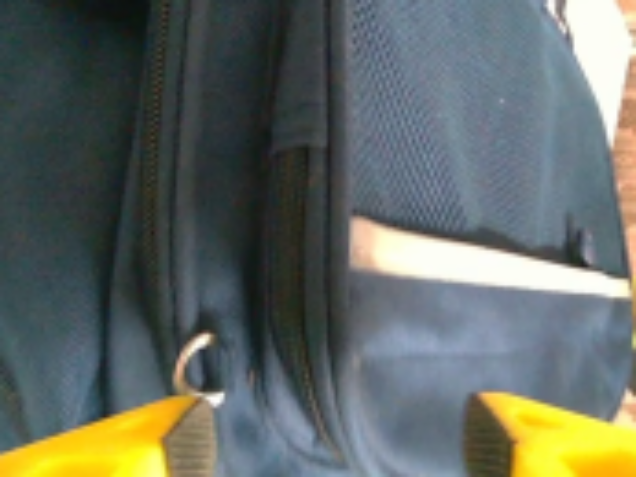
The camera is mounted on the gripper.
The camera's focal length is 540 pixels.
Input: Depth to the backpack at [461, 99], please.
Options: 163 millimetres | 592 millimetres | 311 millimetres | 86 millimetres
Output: 163 millimetres
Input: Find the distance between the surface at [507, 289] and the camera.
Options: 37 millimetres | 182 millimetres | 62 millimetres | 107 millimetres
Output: 182 millimetres
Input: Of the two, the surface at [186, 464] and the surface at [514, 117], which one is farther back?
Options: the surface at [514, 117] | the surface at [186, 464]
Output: the surface at [514, 117]
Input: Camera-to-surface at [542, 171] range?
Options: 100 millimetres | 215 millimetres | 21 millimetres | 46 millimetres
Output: 215 millimetres
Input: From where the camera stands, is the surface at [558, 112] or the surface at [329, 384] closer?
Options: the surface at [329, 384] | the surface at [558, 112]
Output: the surface at [329, 384]
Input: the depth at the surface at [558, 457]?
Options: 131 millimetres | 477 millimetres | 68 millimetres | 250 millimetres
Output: 68 millimetres
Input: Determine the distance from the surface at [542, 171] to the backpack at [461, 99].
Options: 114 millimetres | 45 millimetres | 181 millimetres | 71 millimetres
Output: 71 millimetres
